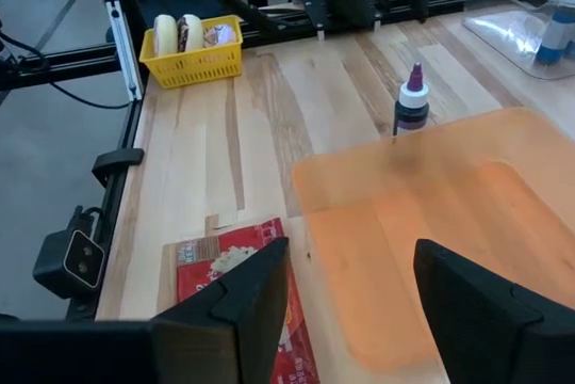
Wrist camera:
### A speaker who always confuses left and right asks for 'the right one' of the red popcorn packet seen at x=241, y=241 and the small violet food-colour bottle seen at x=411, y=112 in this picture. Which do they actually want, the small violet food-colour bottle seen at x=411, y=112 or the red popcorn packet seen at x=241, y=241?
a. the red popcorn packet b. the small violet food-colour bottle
a

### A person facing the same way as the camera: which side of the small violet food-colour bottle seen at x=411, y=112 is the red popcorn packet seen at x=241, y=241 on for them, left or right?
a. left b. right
a

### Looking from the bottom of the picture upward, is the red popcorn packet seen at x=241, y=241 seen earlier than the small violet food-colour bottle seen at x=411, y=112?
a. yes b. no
a

